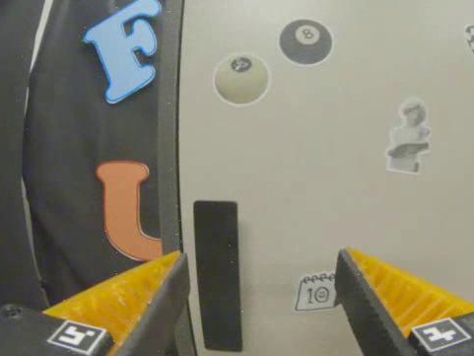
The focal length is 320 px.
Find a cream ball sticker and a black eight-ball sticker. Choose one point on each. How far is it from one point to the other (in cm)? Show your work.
Cream ball sticker: pixel (241, 78), depth ~ 24.3 cm
Black eight-ball sticker: pixel (305, 41), depth ~ 24.1 cm
Offset across the image ~ 6.1 cm
Depth offset = 24.3 - 24.1 = 0.2 cm
Distance = sqrt(offset across the image**2 + depth offset**2) = sqrt(6.1**2 + 0.2**2) = 6.1 cm
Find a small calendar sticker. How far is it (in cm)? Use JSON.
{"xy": [314, 290], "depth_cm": 21.4}
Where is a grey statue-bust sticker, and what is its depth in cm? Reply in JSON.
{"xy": [409, 136], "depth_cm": 22.1}
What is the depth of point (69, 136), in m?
0.848
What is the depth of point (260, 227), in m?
0.226
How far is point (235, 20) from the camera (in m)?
0.251
